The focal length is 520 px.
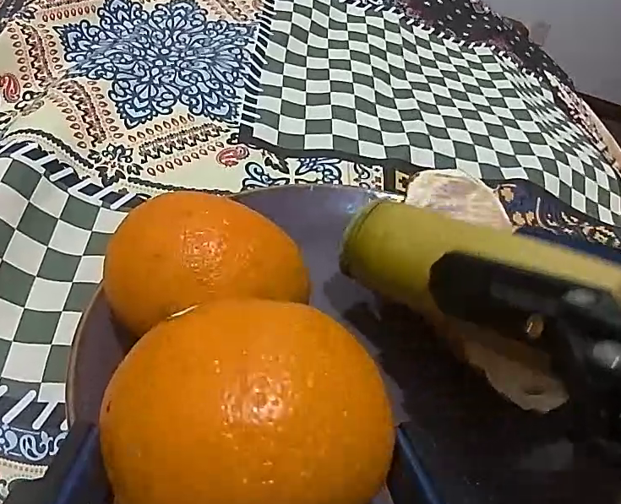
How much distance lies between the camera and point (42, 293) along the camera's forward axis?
0.171 meters

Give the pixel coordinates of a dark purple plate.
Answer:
[449,447]

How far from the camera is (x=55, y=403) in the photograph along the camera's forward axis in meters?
0.141

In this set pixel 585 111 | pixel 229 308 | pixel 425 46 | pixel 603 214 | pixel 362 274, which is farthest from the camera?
pixel 585 111

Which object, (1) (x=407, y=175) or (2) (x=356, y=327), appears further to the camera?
(1) (x=407, y=175)

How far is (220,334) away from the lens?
98 millimetres

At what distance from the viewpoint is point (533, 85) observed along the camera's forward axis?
0.426 meters

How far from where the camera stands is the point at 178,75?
280 millimetres

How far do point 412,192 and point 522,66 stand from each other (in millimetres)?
313

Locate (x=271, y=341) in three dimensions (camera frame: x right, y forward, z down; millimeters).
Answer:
(-7, 98, 17)

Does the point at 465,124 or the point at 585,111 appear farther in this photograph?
the point at 585,111

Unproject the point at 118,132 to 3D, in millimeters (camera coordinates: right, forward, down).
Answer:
(-93, 241, -61)

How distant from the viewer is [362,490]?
0.301 feet

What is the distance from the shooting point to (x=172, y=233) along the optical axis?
0.451 feet

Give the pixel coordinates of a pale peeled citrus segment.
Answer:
(460,197)

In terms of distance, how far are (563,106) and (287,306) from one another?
427mm

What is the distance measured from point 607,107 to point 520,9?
68.0cm

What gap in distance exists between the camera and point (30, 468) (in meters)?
0.126

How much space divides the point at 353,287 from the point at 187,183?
0.303ft
